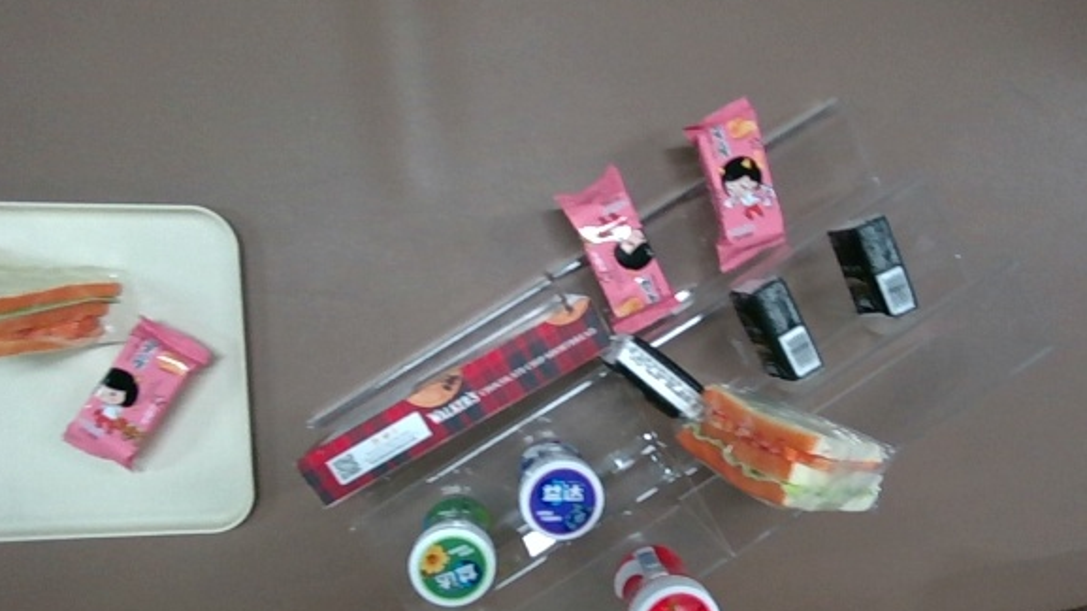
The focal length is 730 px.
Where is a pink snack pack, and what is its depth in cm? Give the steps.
Pixel: (159, 361)
Endpoints: (97, 455), (179, 333)
Size in pixels = √((179 - 97)² + (455 - 333)²) = 147 px
Real size ≈ 11.4 cm
Depth = focal length × real size / size in pixels = 730 × 11.4 / 147 = 56.6 cm
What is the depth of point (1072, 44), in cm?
66.3
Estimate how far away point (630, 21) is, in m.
0.605
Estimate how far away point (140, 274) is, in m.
0.577
